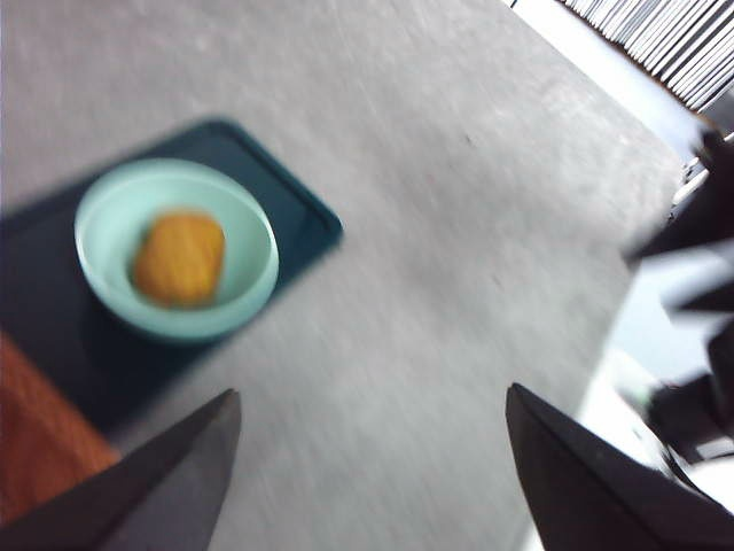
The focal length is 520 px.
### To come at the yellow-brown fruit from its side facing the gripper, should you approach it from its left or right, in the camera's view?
right

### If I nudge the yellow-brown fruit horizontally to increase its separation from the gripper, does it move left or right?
left

